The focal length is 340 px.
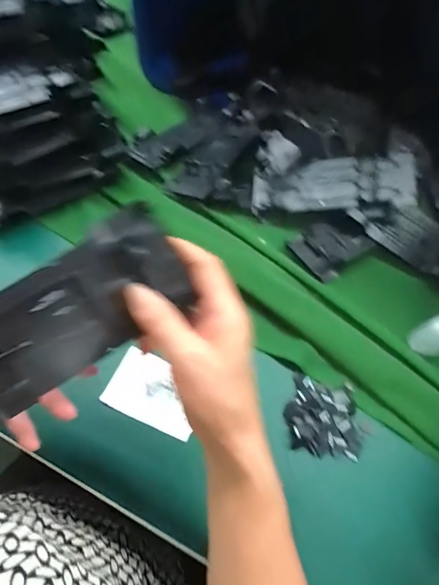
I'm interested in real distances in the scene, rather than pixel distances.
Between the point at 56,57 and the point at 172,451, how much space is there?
515 millimetres

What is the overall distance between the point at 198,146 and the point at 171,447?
44.4cm

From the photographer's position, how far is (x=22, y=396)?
0.694ft

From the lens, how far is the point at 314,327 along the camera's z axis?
14.99 inches

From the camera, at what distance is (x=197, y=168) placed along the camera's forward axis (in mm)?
492

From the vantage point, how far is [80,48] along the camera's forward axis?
51.0cm

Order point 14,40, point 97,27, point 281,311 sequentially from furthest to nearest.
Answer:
point 97,27, point 14,40, point 281,311

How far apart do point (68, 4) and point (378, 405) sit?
0.589 metres

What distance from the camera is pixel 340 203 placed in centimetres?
45.5

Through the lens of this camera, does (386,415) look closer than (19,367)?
No

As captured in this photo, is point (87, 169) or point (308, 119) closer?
point (87, 169)

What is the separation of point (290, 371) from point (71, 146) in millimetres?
396

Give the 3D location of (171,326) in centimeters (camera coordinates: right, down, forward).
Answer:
(-2.8, 2.2, 19.6)

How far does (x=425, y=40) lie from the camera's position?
54.7 cm

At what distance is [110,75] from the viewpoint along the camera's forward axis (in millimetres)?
684

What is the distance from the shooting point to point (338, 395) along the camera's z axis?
0.351 metres

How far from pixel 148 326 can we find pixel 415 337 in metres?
0.320

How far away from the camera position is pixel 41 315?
21.0cm

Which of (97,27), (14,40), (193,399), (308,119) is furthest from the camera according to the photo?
(97,27)

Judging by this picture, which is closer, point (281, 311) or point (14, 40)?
point (281, 311)

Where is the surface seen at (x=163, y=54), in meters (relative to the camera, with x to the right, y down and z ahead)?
(-0.099, -0.410, 0.659)

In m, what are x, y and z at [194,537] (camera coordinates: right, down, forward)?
(-0.022, 0.223, 0.277)

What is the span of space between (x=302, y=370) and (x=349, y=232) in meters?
0.200
